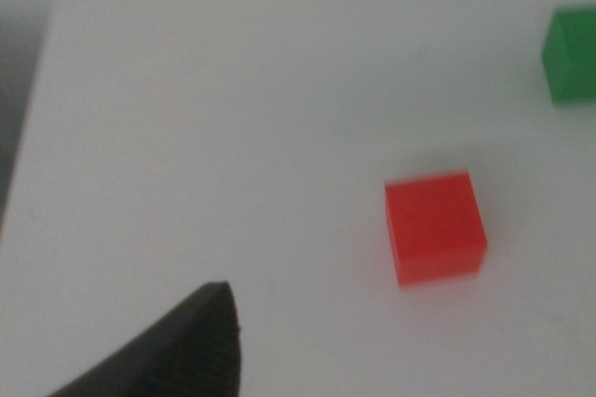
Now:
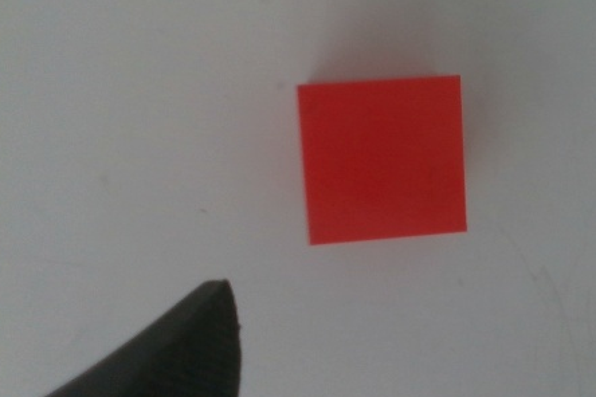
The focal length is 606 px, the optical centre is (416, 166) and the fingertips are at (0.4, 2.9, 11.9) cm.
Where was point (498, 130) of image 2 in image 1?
[505, 230]
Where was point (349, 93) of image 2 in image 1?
[412, 184]
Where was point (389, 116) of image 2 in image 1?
[434, 190]
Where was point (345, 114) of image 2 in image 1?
[410, 194]
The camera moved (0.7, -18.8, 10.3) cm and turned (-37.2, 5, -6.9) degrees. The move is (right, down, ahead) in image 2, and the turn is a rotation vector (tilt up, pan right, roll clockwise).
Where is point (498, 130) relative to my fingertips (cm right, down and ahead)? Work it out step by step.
Same point in image 1: (505, 230)
Lens distortion: small
Without the rotation = (505, 230) rotated by (37.2, -5, 6.9) degrees = (477, -189)
Parallax in y = -189 − 130 = -319 px
Pixels from centre = -189 − 166 = -355 px
Depth = (focal length × move down − pixels from centre × move ahead) / parallax = (606 × (-18.8) − (-355) × 10.3) / (-319) = (-11392.8 − (-3656.5)) / (-319) = -7736.3 / (-319) = 24.3 cm
Right of the camera = (x − centre x) × depth / focal length = (498 − 416) × 24.3 / 606 = 3.3 cm
Down from the camera = (y − centre y) × depth / focal length = (130 − 166) × 24.3 / 606 = -1.4 cm
Offset = (right, down, depth) − fingertips = (3.3, -1.4, 24.3) − (0.4, 2.9, 11.9) = (2.9, -4.3, 12.4) cm
Between the fingers? no
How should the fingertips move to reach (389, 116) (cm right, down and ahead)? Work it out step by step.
Same point in image 1: (434, 190)
Lens distortion: small
Without the rotation = (434, 190) rotated by (37.2, -5, 6.9) degrees = (402, -258)
Parallax in y = -258 − 116 = -374 px
Pixels from centre = -258 − 166 = -424 px
Depth = (focal length × move down − pixels from centre × move ahead) / parallax = (606 × (-18.8) − (-424) × 10.3) / (-374) = (-11392.8 − (-4367.2)) / (-374) = -7025.6 / (-374) = 18.8 cm
Right of the camera = (x − centre x) × depth / focal length = (389 − 416) × 18.8 / 606 = -0.8 cm
Down from the camera = (y − centre y) × depth / focal length = (116 − 166) × 18.8 / 606 = -1.6 cm
Offset = (right, down, depth) − fingertips = (-0.8, -1.6, 18.8) − (0.4, 2.9, 11.9) = (-1.2, -4.5, 6.9) cm
Between the fingers? no
